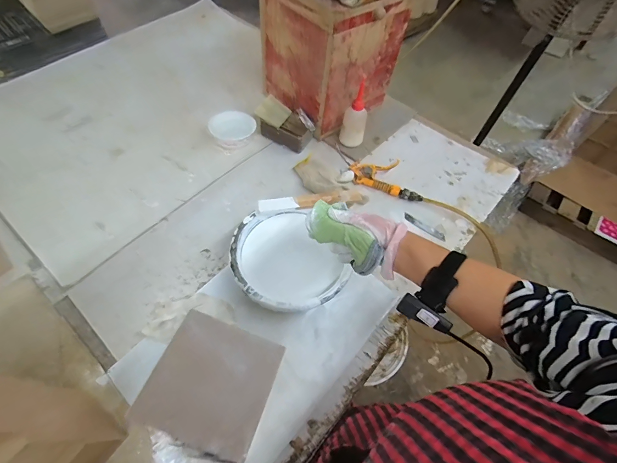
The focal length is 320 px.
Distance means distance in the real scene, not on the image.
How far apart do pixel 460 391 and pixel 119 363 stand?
1.746ft

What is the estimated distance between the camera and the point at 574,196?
1.504 metres

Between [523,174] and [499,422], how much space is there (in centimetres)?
173.7

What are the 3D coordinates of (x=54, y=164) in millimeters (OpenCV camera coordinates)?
(-600, -158, 760)

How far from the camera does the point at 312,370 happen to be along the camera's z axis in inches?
21.68

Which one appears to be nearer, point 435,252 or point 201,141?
point 435,252

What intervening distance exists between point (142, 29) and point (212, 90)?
1.403ft

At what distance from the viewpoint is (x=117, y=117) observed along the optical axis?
2.833 ft

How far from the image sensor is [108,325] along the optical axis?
1.914 ft

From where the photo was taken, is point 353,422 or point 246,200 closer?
point 353,422

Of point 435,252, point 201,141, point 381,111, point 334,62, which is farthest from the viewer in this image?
point 381,111

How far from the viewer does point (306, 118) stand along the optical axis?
808mm

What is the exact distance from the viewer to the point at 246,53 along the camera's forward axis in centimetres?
103.3

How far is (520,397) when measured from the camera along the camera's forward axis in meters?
0.243

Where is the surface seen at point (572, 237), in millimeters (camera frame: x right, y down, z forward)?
(1213, 26, 1478)

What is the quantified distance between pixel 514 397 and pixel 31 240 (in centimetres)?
84.0

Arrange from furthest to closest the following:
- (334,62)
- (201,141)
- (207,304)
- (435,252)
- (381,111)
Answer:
(381,111) → (201,141) → (334,62) → (207,304) → (435,252)

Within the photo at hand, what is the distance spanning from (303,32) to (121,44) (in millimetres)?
739

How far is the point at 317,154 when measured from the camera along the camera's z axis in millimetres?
826

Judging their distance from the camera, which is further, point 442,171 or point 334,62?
point 442,171

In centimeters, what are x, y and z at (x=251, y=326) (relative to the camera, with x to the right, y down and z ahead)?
(-10.3, 17.2, 58.3)

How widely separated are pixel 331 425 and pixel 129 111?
0.902 m

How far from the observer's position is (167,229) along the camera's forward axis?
2.283 ft
